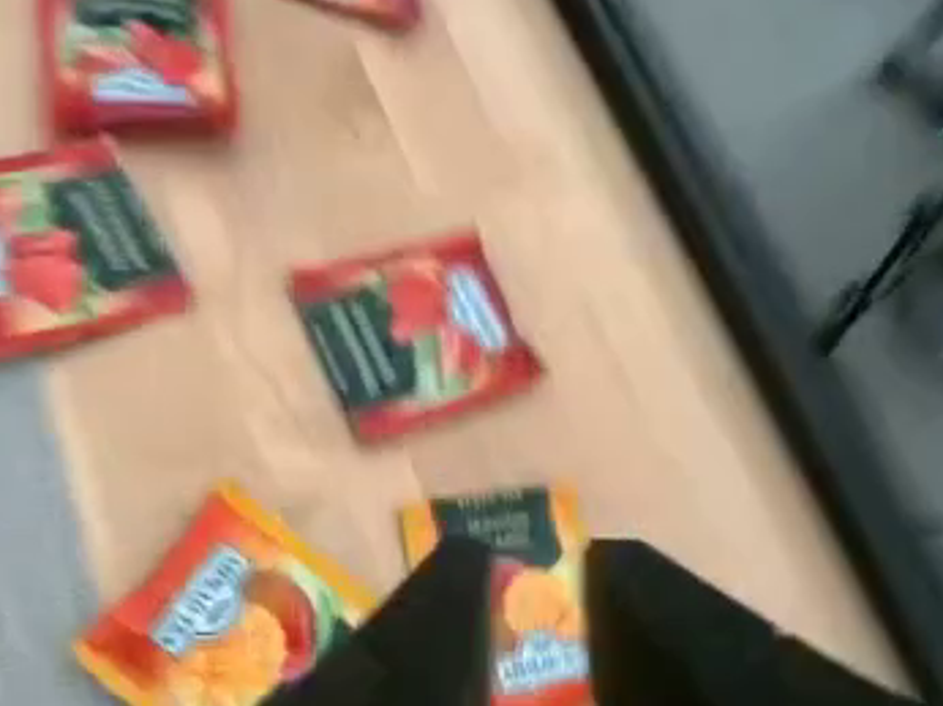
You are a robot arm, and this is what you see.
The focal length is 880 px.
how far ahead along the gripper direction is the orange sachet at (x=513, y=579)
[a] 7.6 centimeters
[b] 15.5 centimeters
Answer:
b
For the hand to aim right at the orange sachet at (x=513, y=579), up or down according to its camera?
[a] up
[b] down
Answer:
b
